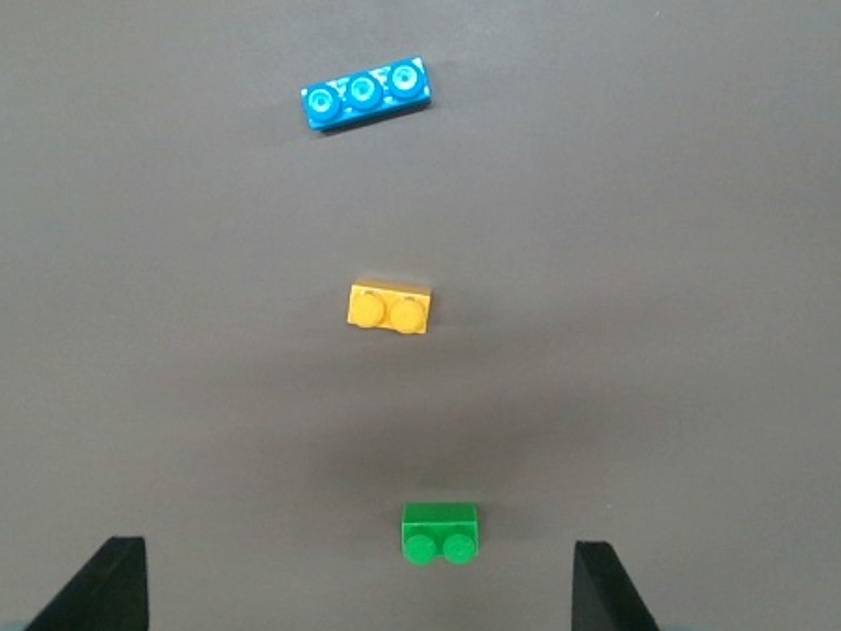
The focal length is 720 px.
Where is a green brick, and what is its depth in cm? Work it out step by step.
Location: (438, 527)
Edges: (402, 534), (479, 534)
Size in pixels = 479 - 402 = 77 px
True size ≈ 6.3 cm
Distance = focal length · true size / size in pixels = 720 · 6.3 / 77 = 58.9 cm
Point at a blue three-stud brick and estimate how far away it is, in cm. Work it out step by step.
Location: (393, 88)
Edges: (306, 112), (426, 79)
Size in pixels = √((426 - 306)² + (112 - 79)²) = 124 px
True size ≈ 9.2 cm
Distance = focal length · true size / size in pixels = 720 · 9.2 / 124 = 53.4 cm
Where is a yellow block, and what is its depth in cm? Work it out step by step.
Location: (380, 304)
Edges: (351, 301), (428, 312)
Size in pixels = √((428 - 351)² + (312 - 301)²) = 78 px
True size ≈ 6.1 cm
Distance = focal length · true size / size in pixels = 720 · 6.1 / 78 = 56.3 cm
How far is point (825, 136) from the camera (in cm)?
57.0
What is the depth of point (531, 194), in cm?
58.4
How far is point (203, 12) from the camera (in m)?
0.567
